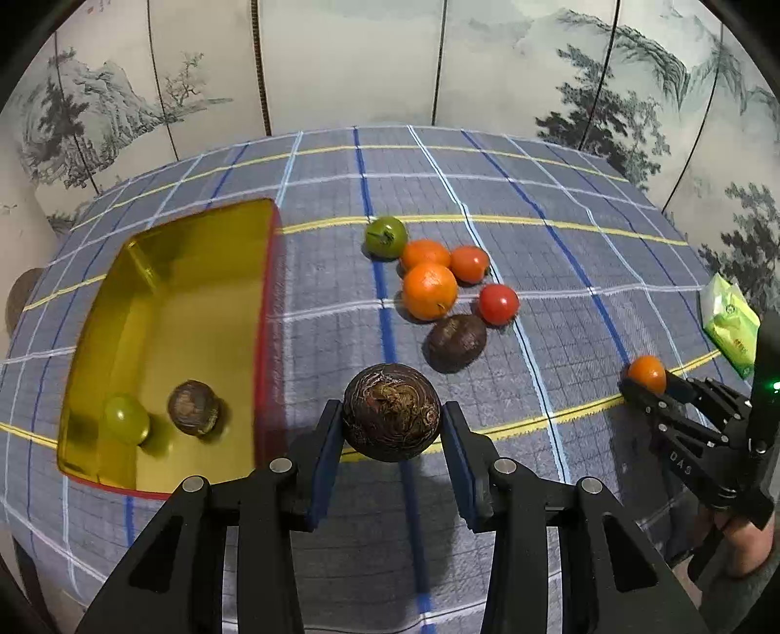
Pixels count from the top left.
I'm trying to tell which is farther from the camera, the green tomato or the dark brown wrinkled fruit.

the green tomato

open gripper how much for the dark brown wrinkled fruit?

0.037 m

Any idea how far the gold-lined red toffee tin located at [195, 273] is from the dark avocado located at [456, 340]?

0.244 m

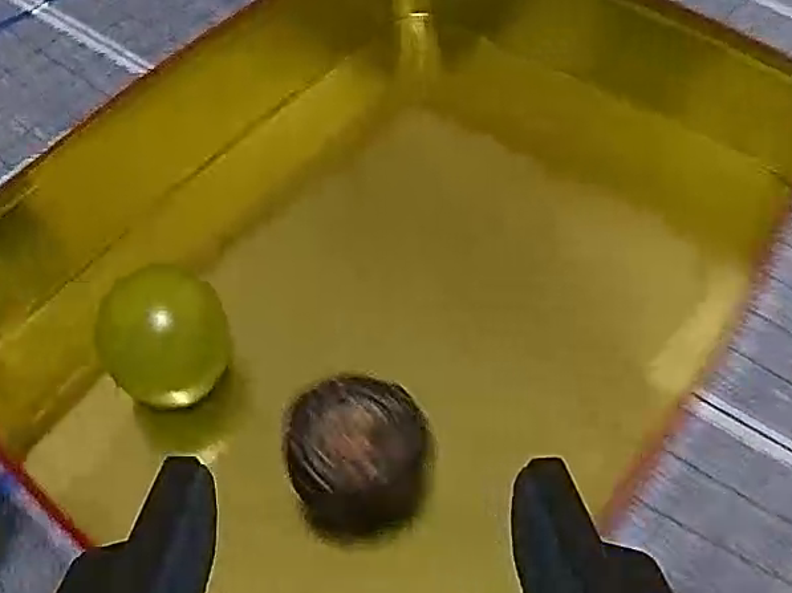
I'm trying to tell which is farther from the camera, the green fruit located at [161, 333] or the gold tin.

the gold tin

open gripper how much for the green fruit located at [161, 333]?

0.036 m

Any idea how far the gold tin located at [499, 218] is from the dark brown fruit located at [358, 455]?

0.103 m

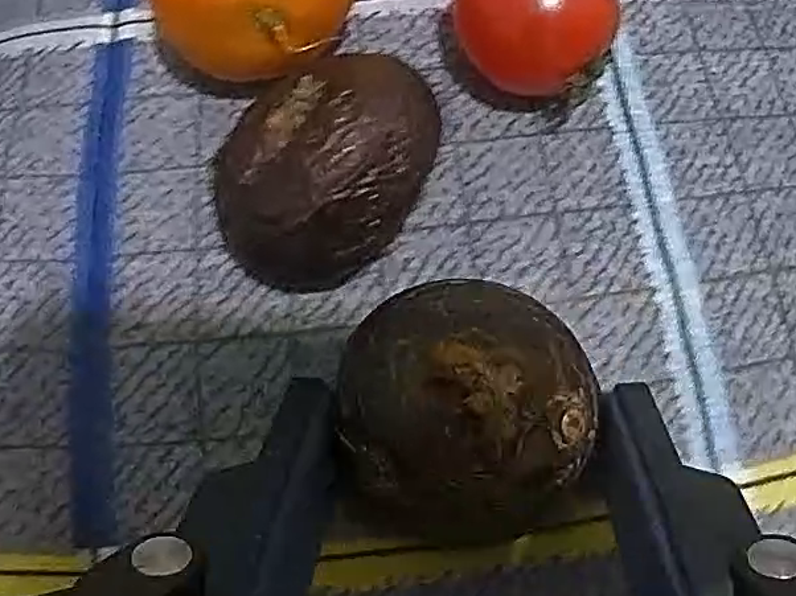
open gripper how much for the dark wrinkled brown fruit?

0.036 m

